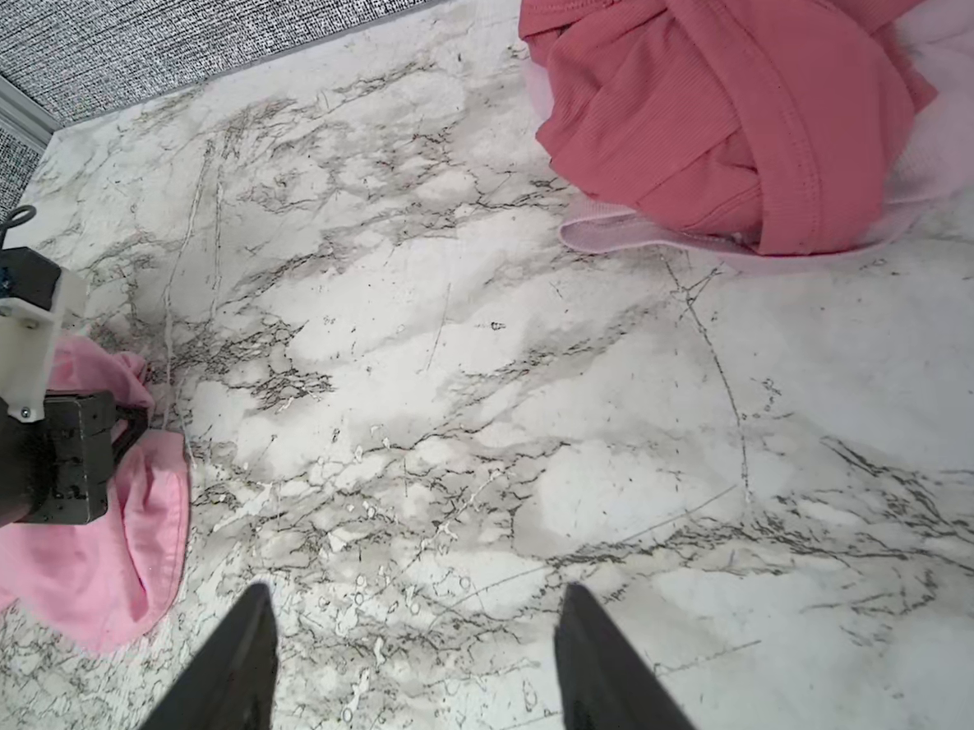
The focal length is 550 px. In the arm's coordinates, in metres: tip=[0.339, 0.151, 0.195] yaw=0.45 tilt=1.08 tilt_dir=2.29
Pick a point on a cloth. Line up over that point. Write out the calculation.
Cloth: at (93, 576)
Where the gripper would land: (603, 643)
Gap right in the picture ≈ -0.300 m
Gap up in the picture ≈ 0.039 m
Picture right, in the arm's axes = (cos(yaw), sin(yaw)) = (cos(0.45), sin(0.45)) = (0.900, 0.435)
Picture up, in the arm's axes = (-sin(yaw), cos(yaw)) = (-0.435, 0.900)
Move = gap right * picture right + gap up * picture up = -0.300 * (0.900, 0.435) + 0.039 * (-0.435, 0.900) = (-0.287, -0.095) m
Target = tip + move = (0.339, 0.151) + (-0.287, -0.095) = (0.052, 0.056) m
Distance to move = sqrt((-0.287)^2 + (-0.095)^2) = 0.302 m
Lined up before the move (within 0.02 m)? 0.302 >= 0.02, so no
